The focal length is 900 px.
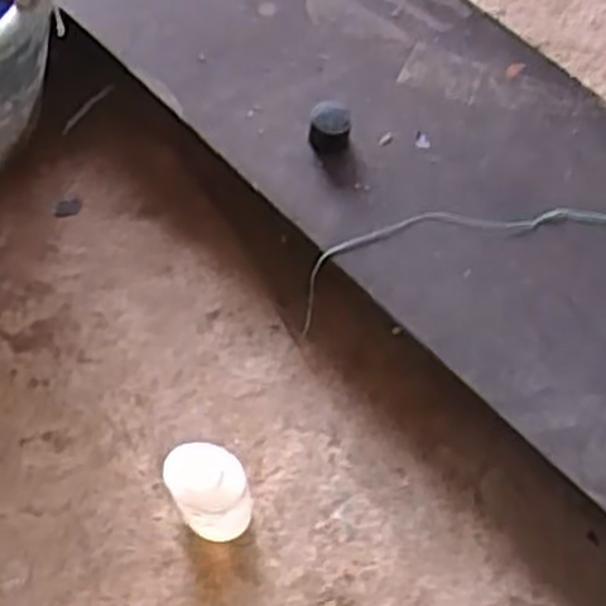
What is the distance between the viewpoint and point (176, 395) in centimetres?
52.6

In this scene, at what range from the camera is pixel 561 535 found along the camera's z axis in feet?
1.668

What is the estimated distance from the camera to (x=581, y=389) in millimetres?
489

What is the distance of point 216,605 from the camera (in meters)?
0.481

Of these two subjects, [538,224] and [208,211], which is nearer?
[538,224]

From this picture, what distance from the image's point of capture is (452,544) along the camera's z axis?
1.653 feet

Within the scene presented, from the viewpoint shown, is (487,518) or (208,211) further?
(208,211)

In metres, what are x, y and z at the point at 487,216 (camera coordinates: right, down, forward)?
(0.108, -0.051, 0.529)

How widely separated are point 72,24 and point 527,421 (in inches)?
14.24

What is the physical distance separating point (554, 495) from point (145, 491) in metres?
0.226

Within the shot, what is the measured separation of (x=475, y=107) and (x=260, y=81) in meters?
0.135

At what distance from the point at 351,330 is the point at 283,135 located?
0.124 metres

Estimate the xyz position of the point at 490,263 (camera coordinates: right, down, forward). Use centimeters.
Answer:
(10.7, -2.3, 51.6)

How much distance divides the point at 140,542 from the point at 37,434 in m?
0.084

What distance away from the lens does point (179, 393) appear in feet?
1.726

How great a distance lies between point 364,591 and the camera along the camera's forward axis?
1.604ft

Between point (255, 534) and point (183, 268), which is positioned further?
point (183, 268)

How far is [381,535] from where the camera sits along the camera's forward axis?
19.70 inches

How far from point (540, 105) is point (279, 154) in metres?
0.169

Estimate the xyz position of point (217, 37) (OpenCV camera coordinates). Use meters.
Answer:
(-0.055, -0.171, 0.564)

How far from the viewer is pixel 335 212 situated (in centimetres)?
52.1
